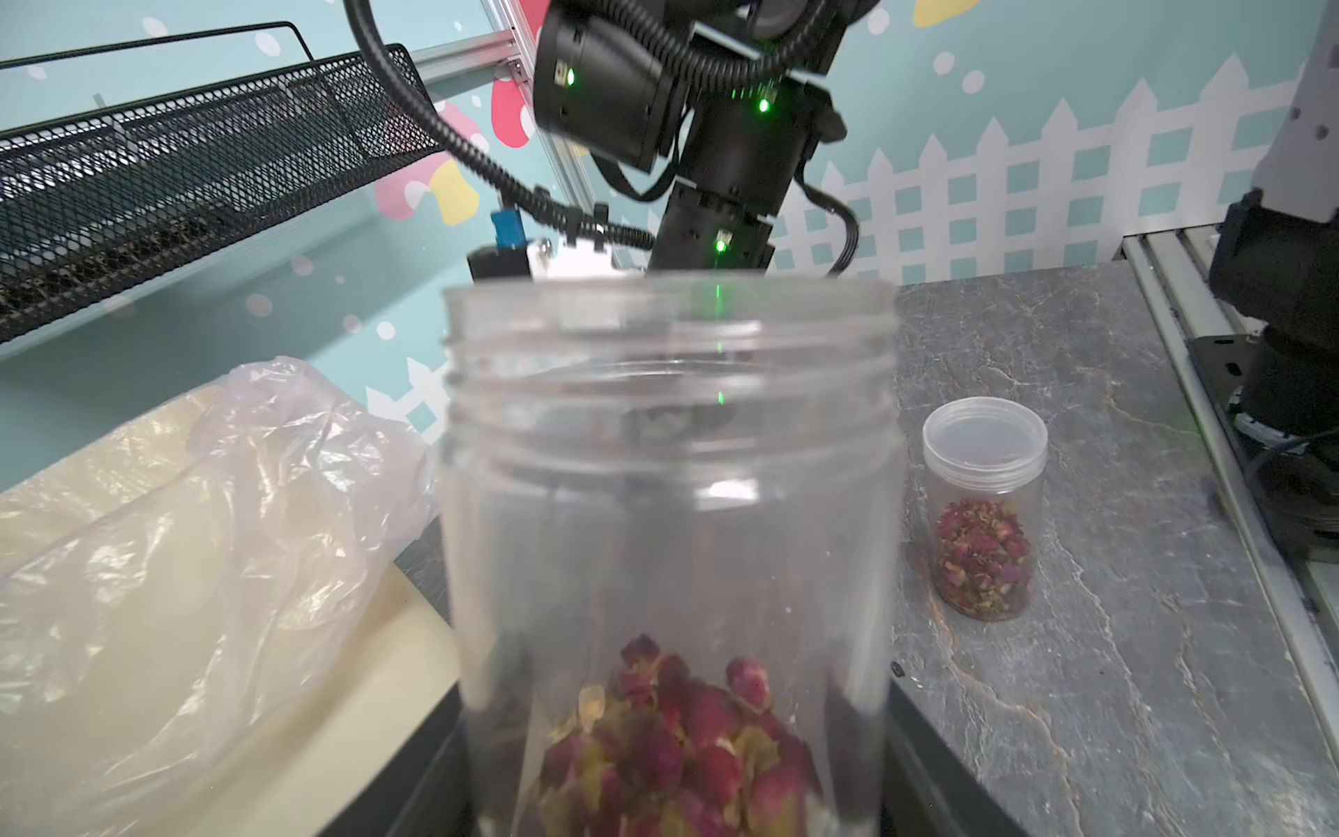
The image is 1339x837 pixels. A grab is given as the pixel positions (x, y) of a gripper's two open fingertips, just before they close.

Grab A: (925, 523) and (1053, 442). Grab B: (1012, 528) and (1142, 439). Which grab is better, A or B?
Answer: A

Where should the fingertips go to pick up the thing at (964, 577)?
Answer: [[906, 471], [1071, 483]]

